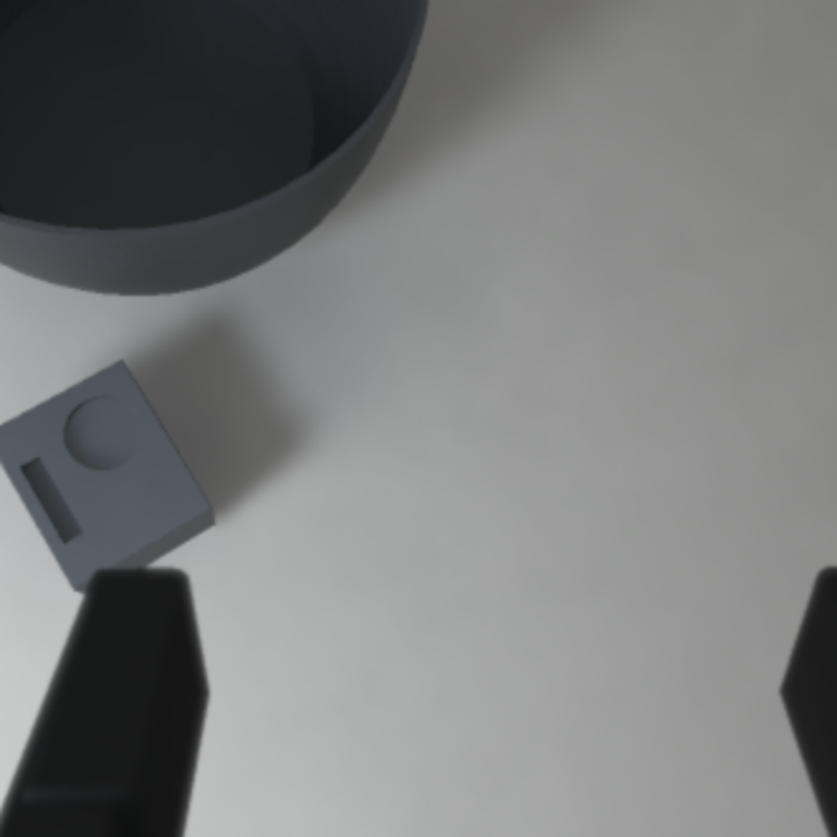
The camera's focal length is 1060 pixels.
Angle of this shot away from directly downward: 15°
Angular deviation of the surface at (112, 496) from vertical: 90°
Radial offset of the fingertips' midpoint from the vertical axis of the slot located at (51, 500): 5 in
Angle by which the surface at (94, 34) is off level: 0°
